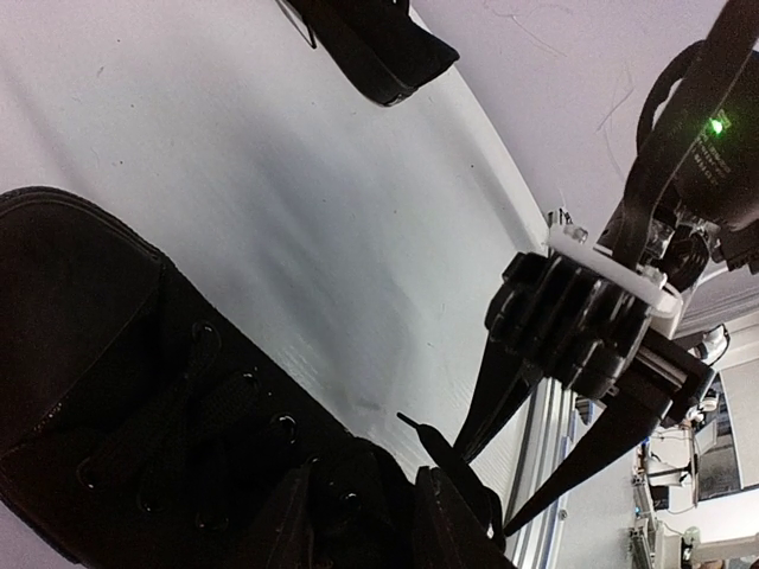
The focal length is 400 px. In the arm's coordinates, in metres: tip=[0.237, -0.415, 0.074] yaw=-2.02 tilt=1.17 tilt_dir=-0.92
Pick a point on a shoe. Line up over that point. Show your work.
Shoe: pixel (161, 447)
Going straight down, the gripper lands at: (323, 480)
Offset right in the image ≈ -0.046 m
Offset up in the image ≈ 0.004 m
Image right, in the arm's axes = (cos(yaw), sin(yaw)) = (cos(-2.02), sin(-2.02)) = (-0.434, -0.901)
Image up, in the arm's axes = (-sin(yaw), cos(yaw)) = (0.901, -0.434)
Move = offset right × image right + offset up × image up = -0.046 × (-0.434, -0.901) + 0.004 × (0.901, -0.434) = (0.024, 0.040) m
Target = tip + move = (0.237, -0.415) + (0.024, 0.040) = (0.261, -0.375) m
Length of the move = √(0.024² + 0.040²) = 0.047 m
Lined up before moving (within 0.02 m)? 0.047 ≥ 0.02, so no
